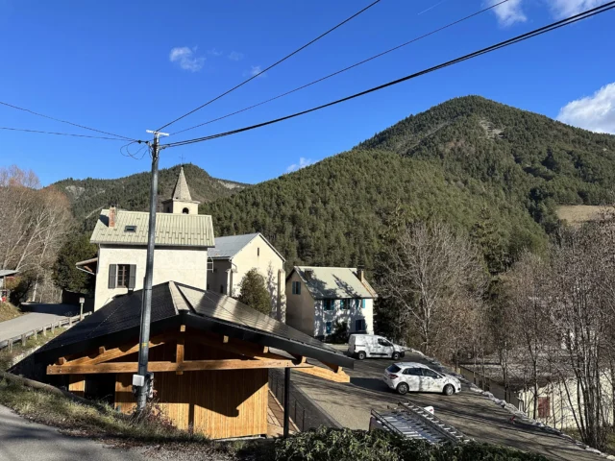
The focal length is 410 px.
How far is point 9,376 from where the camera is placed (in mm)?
10172

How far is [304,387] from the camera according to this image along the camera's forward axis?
1944 cm

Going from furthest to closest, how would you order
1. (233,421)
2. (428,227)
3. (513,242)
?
(513,242) > (428,227) > (233,421)

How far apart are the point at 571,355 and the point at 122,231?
27738mm

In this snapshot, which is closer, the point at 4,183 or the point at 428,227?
the point at 428,227

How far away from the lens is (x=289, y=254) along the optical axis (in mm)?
76625

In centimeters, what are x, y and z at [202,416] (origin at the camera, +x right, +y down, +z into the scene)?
(-270, 477, 1057)

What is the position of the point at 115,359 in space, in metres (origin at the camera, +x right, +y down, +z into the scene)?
(-4.64, 3.13, 9.98)

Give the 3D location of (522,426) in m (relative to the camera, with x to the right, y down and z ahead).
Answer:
(8.25, 7.55, 15.82)

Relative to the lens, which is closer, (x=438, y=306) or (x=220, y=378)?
(x=220, y=378)

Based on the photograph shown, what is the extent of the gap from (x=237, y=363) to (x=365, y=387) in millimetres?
12941

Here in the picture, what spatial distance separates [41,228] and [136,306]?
139 ft

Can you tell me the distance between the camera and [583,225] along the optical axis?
73.3ft

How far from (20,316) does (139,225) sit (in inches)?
432

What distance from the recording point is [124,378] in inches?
410

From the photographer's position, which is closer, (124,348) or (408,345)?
(124,348)

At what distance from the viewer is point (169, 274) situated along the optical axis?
28797mm

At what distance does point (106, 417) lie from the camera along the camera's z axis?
8039 millimetres

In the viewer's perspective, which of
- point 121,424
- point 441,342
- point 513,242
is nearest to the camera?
point 121,424

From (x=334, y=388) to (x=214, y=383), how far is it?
34.2 ft

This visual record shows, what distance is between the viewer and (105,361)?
30.1 feet

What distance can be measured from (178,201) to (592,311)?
36.8 metres

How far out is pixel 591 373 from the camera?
1944cm
